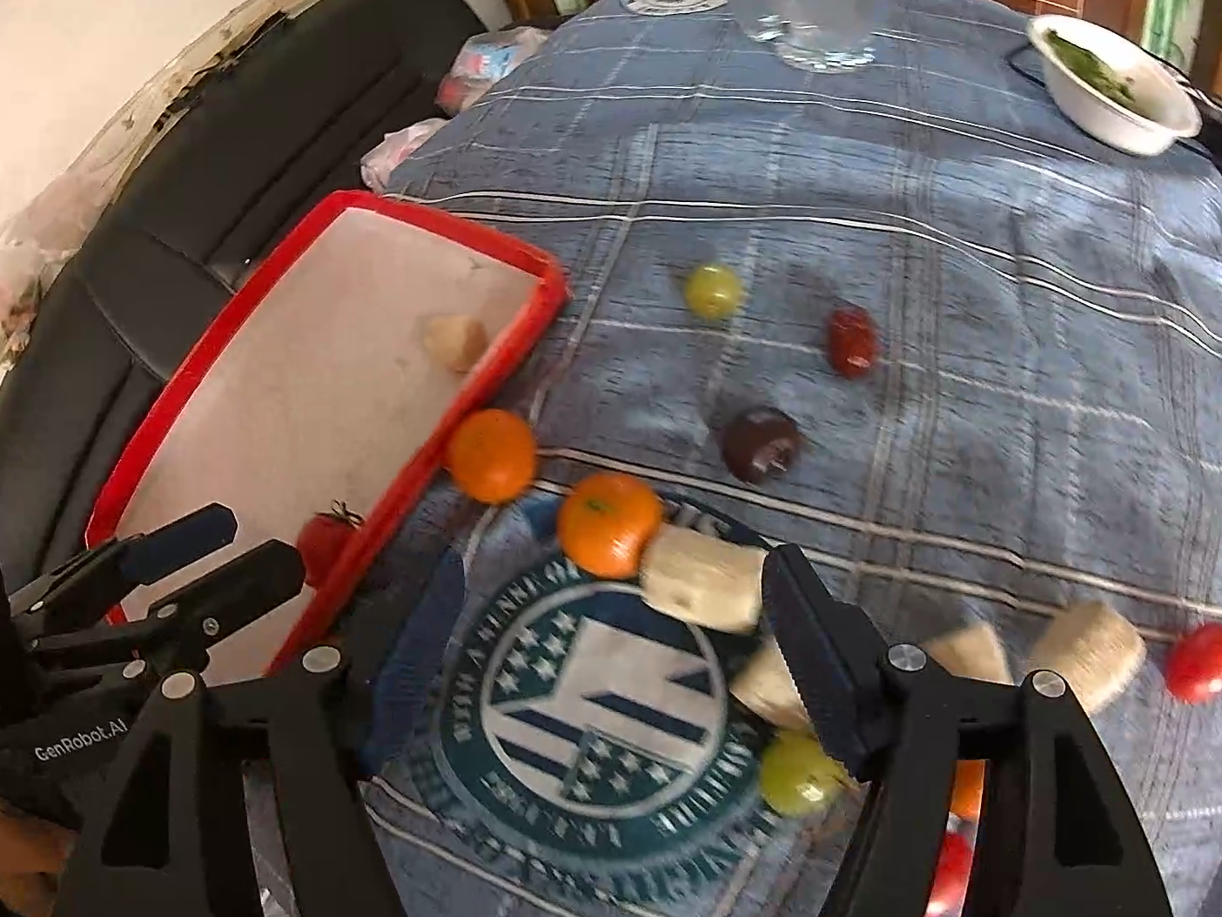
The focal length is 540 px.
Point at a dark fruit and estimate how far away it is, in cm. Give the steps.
Pixel: (762, 443)
Opposite edges: (723, 460), (797, 426)
Size in pixels = √((797 - 723)² + (460 - 426)²) = 81 px
Real size ≈ 2.8 cm
Distance = focal length × real size / size in pixels = 540 × 2.8 / 81 = 18.7 cm
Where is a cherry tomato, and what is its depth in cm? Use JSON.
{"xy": [849, 326], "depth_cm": 19.3}
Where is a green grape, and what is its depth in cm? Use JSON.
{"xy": [801, 781], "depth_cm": 11.6}
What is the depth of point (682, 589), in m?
0.15
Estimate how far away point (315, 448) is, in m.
0.24
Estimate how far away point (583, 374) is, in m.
0.23
